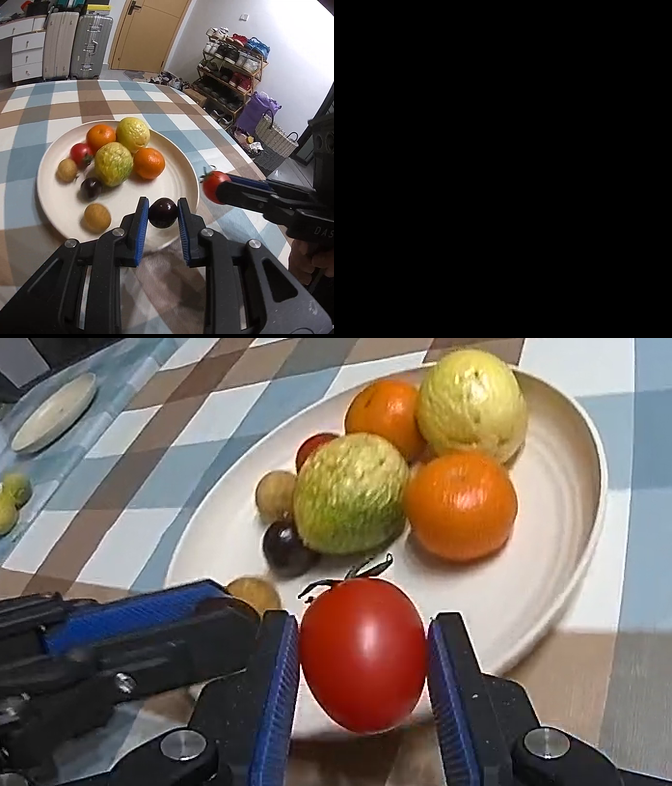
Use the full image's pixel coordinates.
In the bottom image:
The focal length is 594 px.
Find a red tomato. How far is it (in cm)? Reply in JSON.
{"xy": [363, 652], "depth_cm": 11.7}
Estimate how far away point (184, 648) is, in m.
0.15
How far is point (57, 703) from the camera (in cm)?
11.8
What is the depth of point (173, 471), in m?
0.41
